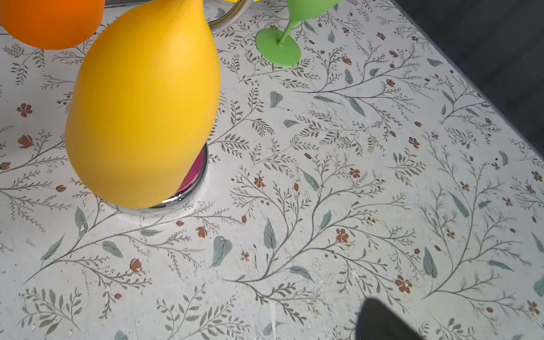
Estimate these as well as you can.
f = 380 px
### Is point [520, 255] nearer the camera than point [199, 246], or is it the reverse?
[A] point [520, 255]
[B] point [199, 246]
[B]

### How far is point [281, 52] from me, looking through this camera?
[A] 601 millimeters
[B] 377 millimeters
[A]

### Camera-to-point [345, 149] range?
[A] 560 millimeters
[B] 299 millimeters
[A]

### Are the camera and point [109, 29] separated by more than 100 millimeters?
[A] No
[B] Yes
[B]

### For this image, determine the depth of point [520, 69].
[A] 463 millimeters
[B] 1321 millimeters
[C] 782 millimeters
[C]

